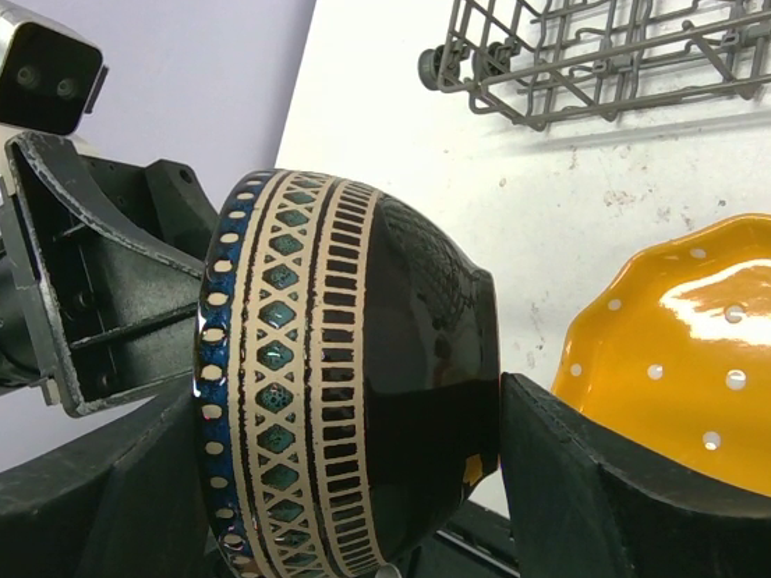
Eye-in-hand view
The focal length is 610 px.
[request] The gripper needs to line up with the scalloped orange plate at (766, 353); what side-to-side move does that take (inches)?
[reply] 7.2 inches to the right
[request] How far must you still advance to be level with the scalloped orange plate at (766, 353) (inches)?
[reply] 3.0 inches
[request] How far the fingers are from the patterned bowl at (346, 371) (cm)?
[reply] 3.3 centimeters
